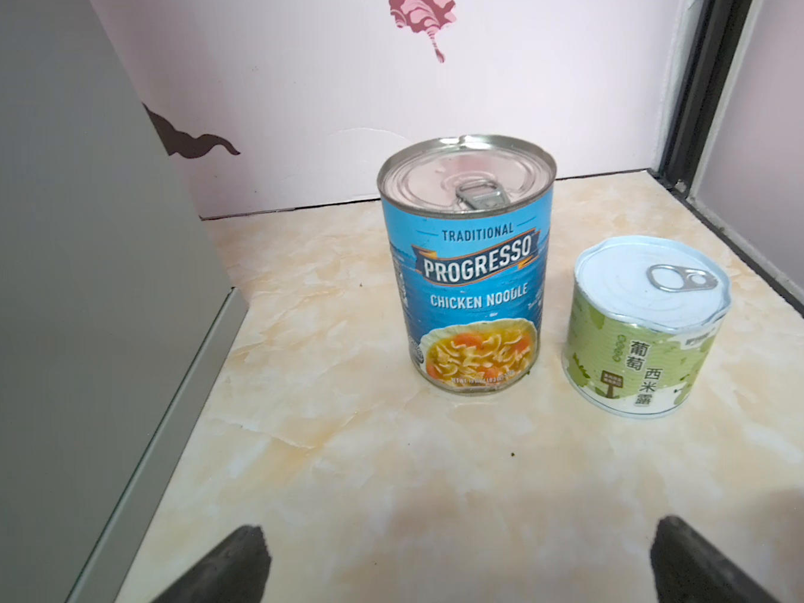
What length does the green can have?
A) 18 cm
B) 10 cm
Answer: B)
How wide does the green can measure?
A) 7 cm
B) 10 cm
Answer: A)
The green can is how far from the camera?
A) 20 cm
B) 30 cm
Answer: A)
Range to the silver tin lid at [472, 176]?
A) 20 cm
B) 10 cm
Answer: A)
